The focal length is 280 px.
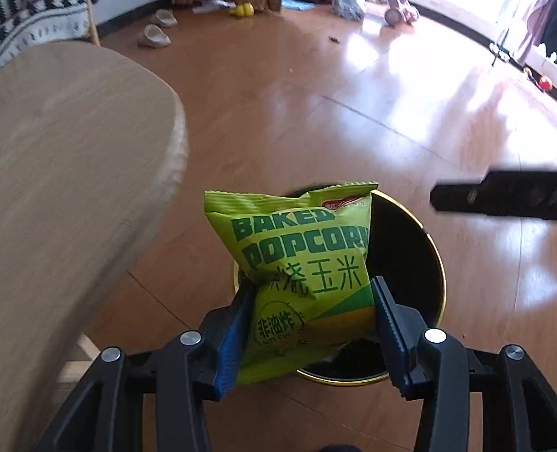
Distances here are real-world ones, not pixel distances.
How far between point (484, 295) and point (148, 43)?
1.687 meters

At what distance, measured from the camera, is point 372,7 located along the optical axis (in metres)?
1.703

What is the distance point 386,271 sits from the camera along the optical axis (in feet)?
1.278

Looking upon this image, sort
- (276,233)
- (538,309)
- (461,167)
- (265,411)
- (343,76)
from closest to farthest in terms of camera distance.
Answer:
(276,233), (265,411), (538,309), (461,167), (343,76)

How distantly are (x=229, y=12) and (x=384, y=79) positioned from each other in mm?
1097

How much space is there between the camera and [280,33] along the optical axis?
1.175 m

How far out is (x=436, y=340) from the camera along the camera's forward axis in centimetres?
6.5

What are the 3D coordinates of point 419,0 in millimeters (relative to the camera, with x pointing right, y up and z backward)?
(1338, 2262, -1831)

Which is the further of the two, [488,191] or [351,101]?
[351,101]

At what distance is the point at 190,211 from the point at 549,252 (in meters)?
1.094

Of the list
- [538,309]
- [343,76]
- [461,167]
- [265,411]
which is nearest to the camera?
[265,411]

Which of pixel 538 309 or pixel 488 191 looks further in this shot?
pixel 538 309

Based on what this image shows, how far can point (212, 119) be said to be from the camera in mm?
782

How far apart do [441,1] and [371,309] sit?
3.163m

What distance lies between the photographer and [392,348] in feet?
0.243

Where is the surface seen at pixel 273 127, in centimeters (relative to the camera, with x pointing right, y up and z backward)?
(-1.7, 28.2, -77.1)

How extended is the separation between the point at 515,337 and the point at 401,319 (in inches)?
28.01

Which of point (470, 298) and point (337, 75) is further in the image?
point (337, 75)

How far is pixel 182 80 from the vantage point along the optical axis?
0.899m

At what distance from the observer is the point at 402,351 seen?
2.64 inches

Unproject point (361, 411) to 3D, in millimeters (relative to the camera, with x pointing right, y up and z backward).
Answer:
(140, -343, -412)

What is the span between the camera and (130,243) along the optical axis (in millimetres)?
98

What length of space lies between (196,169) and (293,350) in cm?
64.5
